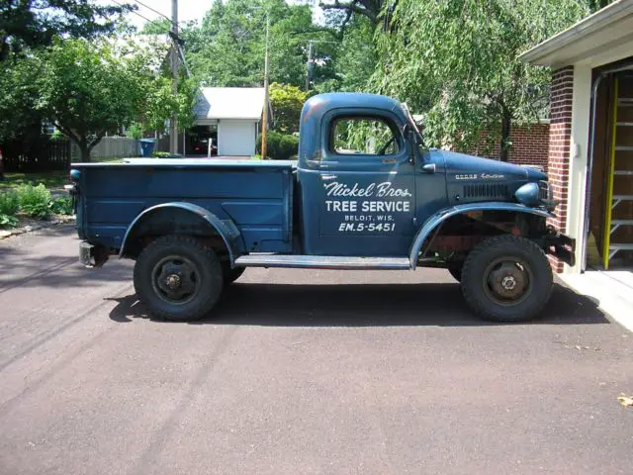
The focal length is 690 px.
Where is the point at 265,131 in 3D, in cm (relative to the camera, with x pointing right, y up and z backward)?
(-289, 604, -3903)

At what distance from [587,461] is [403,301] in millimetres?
4054

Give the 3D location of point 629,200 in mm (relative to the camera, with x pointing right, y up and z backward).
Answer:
(4272, 506, -9375)

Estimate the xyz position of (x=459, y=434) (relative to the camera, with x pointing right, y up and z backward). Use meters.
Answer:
(0.91, -1.26, -4.38)

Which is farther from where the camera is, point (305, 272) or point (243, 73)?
point (243, 73)

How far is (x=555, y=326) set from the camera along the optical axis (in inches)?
271

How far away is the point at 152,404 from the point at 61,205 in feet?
38.6

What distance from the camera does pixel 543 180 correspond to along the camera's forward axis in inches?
292

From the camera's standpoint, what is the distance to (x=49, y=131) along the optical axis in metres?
31.3

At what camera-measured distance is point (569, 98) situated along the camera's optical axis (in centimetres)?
902

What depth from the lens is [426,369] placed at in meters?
5.61

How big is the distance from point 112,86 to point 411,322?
16.4 metres

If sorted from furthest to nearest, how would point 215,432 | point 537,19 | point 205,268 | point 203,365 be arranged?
point 537,19, point 205,268, point 203,365, point 215,432

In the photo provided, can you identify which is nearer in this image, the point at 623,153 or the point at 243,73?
the point at 623,153

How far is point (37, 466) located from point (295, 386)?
1938mm

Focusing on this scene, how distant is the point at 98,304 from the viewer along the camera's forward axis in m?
7.83

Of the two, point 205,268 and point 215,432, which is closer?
point 215,432

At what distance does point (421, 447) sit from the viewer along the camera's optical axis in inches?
165

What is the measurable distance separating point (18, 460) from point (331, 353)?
2.76 metres

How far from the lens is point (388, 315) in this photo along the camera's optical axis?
7352mm

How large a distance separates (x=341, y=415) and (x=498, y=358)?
6.00 ft

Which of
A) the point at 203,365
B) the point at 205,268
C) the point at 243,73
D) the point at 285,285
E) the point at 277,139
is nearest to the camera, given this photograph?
the point at 203,365

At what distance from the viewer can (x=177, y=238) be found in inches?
274
